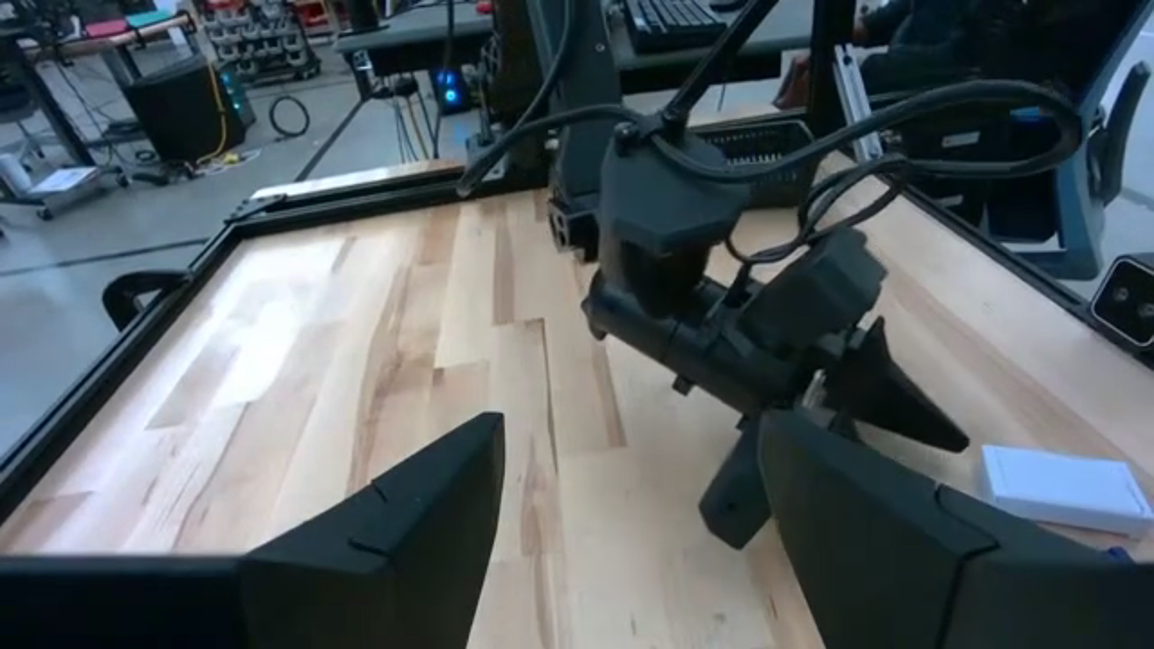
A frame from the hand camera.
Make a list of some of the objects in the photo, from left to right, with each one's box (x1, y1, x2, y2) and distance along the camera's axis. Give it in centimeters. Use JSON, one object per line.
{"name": "black computer tower", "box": [124, 56, 254, 162], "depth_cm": 359.9}
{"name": "blue office chair", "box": [902, 0, 1154, 279], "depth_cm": 86.2}
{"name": "white box", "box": [983, 445, 1154, 537], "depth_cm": 27.0}

